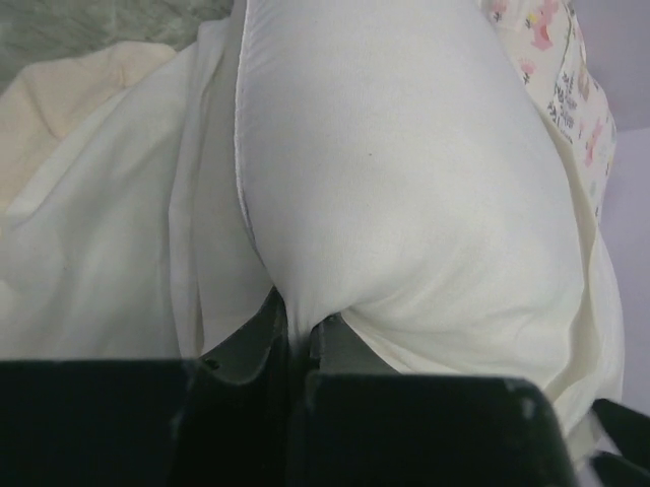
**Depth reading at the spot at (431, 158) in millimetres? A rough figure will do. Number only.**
156

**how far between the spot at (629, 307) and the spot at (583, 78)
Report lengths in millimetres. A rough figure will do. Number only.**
394

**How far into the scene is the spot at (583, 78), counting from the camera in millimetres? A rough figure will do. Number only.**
553

